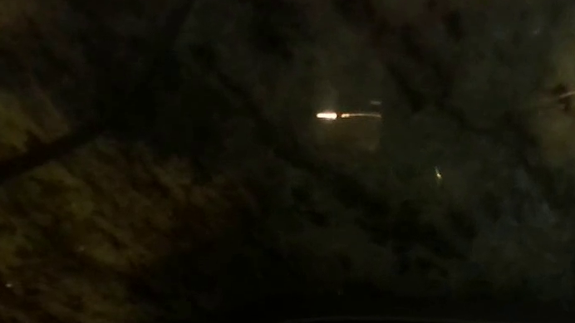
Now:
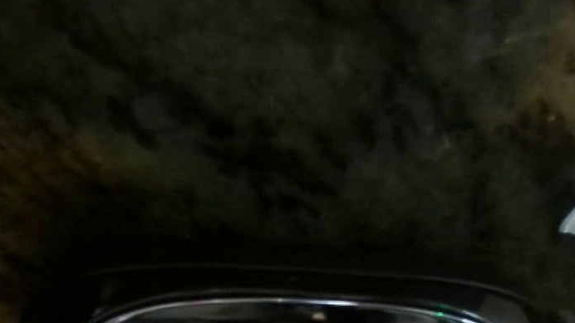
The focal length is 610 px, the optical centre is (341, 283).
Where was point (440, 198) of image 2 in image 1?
[550, 259]
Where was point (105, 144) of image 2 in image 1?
[286, 223]
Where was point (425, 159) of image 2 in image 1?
[538, 229]
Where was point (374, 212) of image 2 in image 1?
[493, 271]
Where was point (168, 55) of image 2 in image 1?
[344, 158]
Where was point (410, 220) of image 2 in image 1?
[523, 277]
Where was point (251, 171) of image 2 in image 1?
[396, 241]
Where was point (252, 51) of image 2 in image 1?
[407, 153]
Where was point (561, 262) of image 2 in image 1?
out of view
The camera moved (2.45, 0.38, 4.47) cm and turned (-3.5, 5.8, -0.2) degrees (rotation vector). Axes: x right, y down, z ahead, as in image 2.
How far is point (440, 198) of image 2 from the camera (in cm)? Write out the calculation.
Match in image 1: (550, 259)
Lens distortion: small
Without the rotation = (550, 259) rotated by (3.5, -5.8, 0.2) degrees = (484, 223)
Disparity in x = 484 - 440 = 44 px
Pixels from centre = 484 - 341 = 143 px
Depth = (focal length * move right - pixels from centre * move ahead) / disparity = (610 * 2.45 - 143 * 4.47) / 44 = (1494.5 - 639.21) / 44 = 855.29 / 44 = 19.4 cm
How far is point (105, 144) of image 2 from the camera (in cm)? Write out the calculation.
Match in image 1: (286, 223)
Lens distortion: small
Without the rotation = (286, 223) rotated by (3.5, -5.8, 0.2) degrees = (223, 184)
Disparity in x = 223 - 105 = 118 px
Pixels from centre = 223 - 341 = -118 px
Depth = (focal length * move right - pixels from centre * move ahead) / disparity = (610 * 2.45 - (-118) * 4.47) / 118 = (1494.5 - (-527.46)) / 118 = 2021.96 / 118 = 17.1 cm
